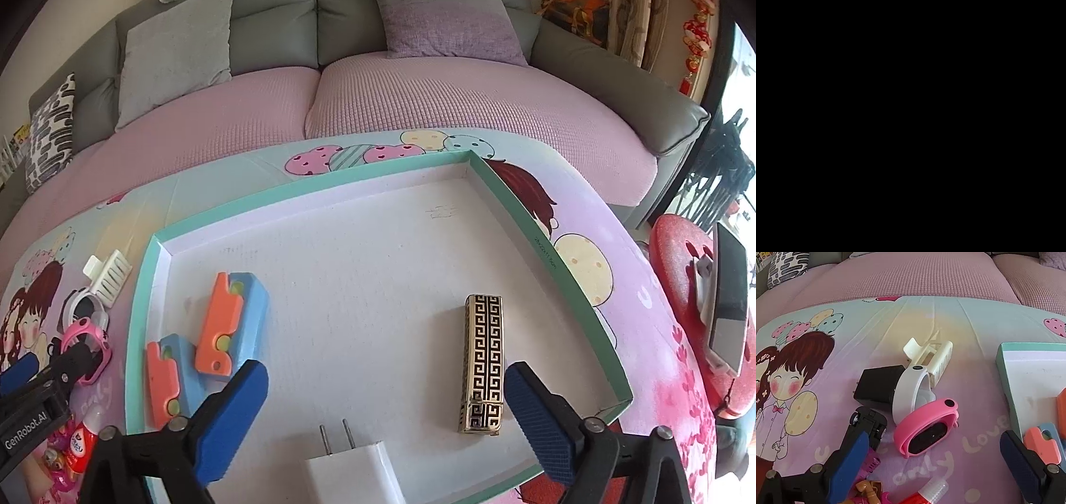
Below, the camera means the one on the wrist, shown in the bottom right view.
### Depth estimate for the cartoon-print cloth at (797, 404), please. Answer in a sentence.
The cartoon-print cloth at (797, 404) sits 212 millimetres from the camera.

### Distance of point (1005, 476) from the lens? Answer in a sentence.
In this image, the depth of point (1005, 476) is roughly 128 millimetres.

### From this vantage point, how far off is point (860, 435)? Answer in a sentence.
The camera is separated from point (860, 435) by 104 millimetres.

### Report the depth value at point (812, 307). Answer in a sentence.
The camera sees point (812, 307) at a depth of 383 millimetres.

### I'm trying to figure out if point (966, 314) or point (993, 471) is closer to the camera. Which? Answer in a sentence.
Comparing how far point (966, 314) and point (993, 471) are from the camera, the nearer is point (993, 471).

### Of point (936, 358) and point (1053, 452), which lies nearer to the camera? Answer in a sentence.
Checking point (936, 358) against point (1053, 452), the one with less depth is point (1053, 452).

